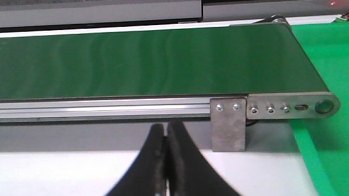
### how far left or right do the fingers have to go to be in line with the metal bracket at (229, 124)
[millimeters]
60 mm to the right.

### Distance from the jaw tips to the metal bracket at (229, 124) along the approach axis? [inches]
6.2 in.

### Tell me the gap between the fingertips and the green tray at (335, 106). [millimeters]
214 mm.

